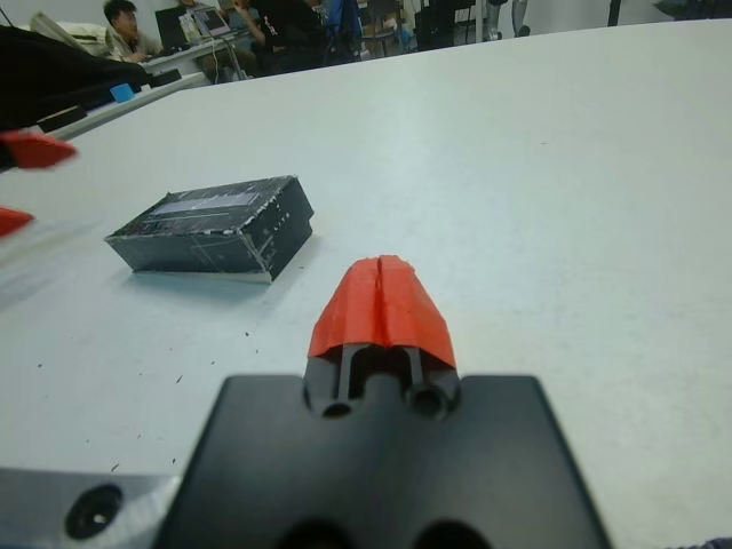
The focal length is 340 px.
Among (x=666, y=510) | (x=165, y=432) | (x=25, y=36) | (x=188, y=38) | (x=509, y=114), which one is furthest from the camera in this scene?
(x=188, y=38)

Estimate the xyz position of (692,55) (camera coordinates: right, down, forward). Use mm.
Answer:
(277, -211, 286)

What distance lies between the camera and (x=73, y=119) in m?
0.75

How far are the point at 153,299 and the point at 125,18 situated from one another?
2.63 m

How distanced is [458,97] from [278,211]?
238 mm

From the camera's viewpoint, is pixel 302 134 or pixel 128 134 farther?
pixel 128 134

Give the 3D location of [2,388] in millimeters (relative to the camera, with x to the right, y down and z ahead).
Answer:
(-179, 44, 157)

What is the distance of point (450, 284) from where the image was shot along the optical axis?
0.475ft

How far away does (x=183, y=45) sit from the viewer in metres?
1.65

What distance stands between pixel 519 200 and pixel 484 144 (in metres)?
0.08

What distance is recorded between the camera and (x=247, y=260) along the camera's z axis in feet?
0.55

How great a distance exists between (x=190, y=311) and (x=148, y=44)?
2.51 metres

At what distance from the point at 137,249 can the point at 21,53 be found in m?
1.05

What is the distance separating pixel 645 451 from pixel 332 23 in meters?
2.21

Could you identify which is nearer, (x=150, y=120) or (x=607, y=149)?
(x=607, y=149)

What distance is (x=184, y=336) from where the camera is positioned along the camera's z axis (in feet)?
0.52

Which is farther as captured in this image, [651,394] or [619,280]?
[619,280]

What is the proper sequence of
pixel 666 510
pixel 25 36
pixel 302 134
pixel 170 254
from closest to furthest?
pixel 666 510 < pixel 170 254 < pixel 302 134 < pixel 25 36

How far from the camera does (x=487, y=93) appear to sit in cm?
31.2

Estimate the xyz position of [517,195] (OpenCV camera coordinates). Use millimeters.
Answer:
(75, -54, 183)

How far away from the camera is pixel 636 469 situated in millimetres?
84

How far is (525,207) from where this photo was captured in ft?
0.57

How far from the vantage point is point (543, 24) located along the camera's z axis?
204.9cm
